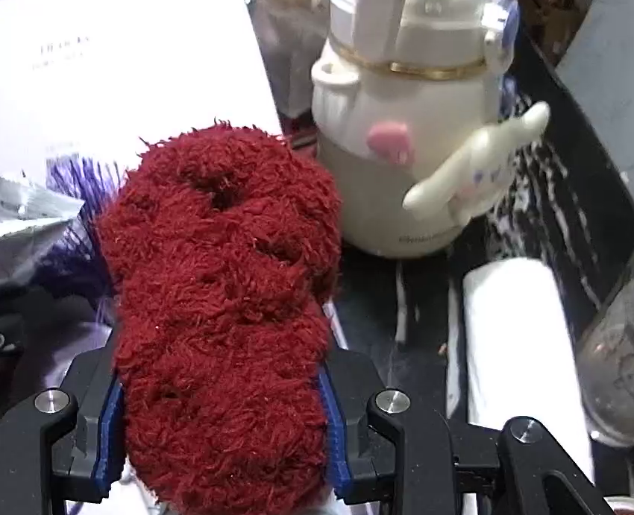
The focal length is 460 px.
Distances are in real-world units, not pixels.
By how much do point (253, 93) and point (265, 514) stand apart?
7.60 inches

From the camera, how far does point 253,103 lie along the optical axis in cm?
21.7

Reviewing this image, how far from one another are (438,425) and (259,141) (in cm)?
8.3

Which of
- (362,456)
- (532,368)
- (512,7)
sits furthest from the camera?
(532,368)

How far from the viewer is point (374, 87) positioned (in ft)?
0.59

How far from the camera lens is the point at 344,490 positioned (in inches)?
2.85

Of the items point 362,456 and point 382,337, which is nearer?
point 362,456

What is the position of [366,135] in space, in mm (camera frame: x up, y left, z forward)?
(52, -22, 193)

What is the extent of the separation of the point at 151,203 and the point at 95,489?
7.0 cm

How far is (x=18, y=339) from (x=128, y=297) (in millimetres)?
81

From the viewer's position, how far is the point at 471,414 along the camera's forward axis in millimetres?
193

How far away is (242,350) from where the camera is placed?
0.298 feet

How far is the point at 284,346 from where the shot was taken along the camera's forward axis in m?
0.09

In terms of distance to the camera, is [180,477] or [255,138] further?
[255,138]

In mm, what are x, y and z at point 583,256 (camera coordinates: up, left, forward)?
(-5, -174, 263)

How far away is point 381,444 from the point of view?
8.0 centimetres

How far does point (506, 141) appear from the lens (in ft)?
0.63

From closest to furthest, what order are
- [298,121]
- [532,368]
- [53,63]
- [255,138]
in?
[255,138] → [532,368] → [53,63] → [298,121]

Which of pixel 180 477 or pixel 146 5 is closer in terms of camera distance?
pixel 180 477

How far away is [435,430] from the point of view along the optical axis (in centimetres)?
7.8

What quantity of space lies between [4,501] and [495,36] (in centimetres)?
20.4

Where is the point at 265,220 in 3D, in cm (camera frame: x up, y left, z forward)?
(0.8, 1.2, 10.3)

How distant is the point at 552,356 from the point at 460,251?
0.09 metres
